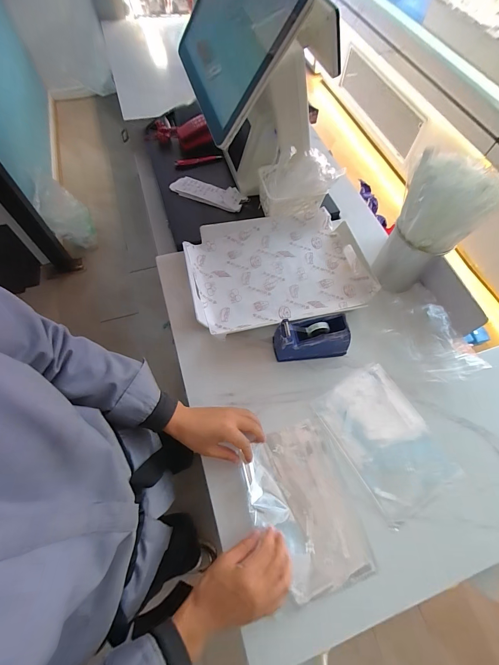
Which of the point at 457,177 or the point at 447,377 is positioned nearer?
the point at 457,177

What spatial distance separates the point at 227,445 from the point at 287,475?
11.1cm

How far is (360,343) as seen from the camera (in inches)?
23.16

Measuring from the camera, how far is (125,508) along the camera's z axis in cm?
30.0

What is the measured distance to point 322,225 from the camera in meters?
0.708

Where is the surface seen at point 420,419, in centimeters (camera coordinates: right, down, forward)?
(31.1, 15.8, 53.0)

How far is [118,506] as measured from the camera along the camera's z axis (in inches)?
11.62

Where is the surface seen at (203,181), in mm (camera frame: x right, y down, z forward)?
(-118, -389, 751)

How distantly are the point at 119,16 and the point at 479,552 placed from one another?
2012 mm

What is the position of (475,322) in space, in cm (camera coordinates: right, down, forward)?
(43.1, -1.8, 55.4)

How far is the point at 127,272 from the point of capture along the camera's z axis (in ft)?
5.466

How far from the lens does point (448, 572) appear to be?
42.7 centimetres

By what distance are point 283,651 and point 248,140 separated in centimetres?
90.5

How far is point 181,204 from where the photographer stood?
75.5 cm

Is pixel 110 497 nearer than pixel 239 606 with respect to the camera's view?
Yes

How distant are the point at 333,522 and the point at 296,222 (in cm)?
61.3

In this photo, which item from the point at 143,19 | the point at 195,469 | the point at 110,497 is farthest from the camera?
the point at 143,19

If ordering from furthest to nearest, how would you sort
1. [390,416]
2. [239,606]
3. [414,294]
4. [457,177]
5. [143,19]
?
[143,19]
[414,294]
[390,416]
[457,177]
[239,606]

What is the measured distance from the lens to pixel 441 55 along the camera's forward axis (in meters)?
1.437

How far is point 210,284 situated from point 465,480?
58.6 centimetres

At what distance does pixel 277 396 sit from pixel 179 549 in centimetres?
58.3

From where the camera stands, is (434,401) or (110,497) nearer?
(110,497)

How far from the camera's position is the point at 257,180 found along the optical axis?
0.708 m
